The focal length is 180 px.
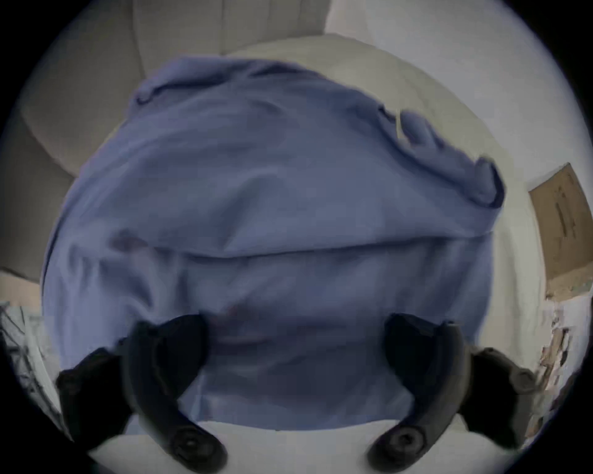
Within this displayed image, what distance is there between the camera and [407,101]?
162mm
